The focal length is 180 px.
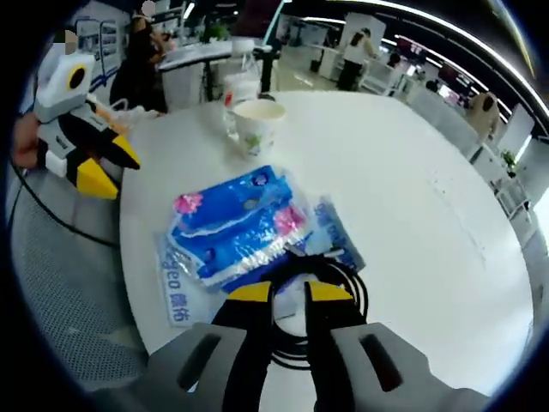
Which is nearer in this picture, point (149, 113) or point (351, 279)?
point (351, 279)

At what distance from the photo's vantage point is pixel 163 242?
15.5 cm

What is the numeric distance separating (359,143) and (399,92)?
3.208 m

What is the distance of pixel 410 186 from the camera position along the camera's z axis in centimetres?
29.7

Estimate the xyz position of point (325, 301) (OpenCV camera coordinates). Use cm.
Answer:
(2.1, 4.9, 7.8)

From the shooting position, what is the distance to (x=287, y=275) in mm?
161

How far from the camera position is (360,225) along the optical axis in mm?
227

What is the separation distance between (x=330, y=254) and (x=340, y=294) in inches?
3.47

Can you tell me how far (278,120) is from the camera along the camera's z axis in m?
0.220

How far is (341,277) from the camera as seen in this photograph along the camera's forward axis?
159 millimetres

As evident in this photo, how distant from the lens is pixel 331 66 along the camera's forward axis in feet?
9.689

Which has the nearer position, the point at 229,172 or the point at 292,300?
the point at 292,300

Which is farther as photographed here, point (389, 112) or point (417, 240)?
point (389, 112)

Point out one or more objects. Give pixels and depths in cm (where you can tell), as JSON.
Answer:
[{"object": "cable", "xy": [365, 300]}, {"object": "cup", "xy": [257, 124], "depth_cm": 21.2}, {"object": "tissue pack", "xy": [232, 225], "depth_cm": 16.2}]

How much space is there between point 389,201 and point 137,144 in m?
0.494

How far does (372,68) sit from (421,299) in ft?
10.350

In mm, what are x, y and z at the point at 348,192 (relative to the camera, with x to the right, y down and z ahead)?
(98, -13, 260)

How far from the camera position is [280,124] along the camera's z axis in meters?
0.231
